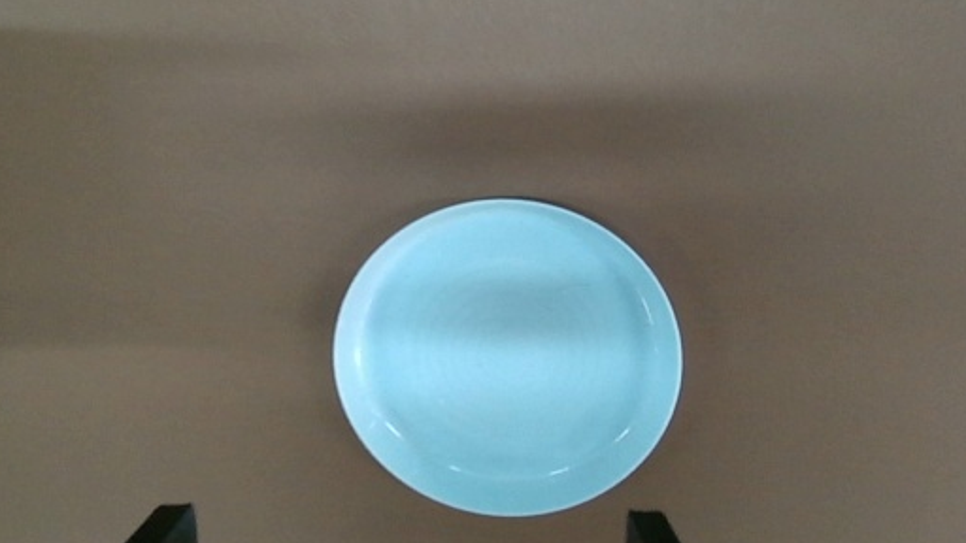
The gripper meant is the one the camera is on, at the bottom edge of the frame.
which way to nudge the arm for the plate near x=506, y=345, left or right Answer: right
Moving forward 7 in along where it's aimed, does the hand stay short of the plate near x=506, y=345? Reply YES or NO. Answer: YES
